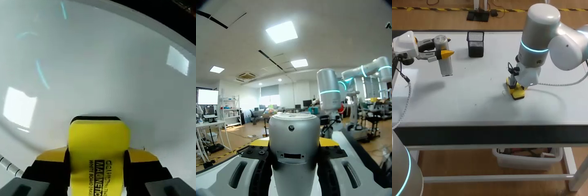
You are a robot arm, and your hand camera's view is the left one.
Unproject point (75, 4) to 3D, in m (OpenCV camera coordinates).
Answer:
(-0.025, -0.102, 0.116)

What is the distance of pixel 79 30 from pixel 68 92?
63 mm

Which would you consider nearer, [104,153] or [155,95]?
[104,153]

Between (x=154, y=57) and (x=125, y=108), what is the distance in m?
0.064

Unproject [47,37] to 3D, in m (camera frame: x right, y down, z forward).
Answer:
(-0.051, -0.061, 0.115)

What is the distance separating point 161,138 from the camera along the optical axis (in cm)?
13.4

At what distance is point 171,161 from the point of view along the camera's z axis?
0.453 feet

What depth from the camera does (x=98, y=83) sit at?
0.123m

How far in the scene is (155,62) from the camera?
0.128 m

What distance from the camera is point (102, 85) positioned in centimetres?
12.4

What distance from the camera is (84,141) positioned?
9.5 cm

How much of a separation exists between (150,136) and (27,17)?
0.191 metres

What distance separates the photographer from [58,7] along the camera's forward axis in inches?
4.49

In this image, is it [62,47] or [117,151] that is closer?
[117,151]

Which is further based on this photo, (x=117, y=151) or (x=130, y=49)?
(x=130, y=49)

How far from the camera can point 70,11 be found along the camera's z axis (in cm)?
11.6

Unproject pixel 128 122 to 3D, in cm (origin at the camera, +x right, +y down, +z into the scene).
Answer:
(3.0, 2.5, 12.8)

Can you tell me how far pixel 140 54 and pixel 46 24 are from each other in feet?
0.341

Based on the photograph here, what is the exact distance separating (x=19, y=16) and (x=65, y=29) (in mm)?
64

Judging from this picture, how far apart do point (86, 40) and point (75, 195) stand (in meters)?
0.147

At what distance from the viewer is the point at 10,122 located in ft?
0.379
